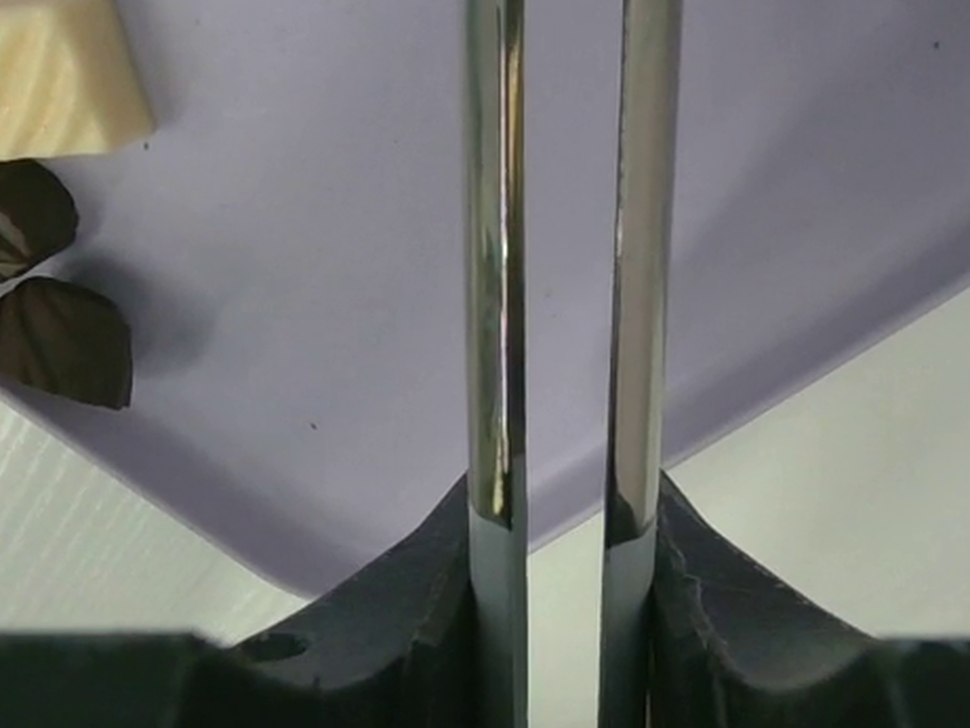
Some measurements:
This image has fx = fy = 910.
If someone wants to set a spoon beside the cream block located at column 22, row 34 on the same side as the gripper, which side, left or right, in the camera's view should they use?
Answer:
right
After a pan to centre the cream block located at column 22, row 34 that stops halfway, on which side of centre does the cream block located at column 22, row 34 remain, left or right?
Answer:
left
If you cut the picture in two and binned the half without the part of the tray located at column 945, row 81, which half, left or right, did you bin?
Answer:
left
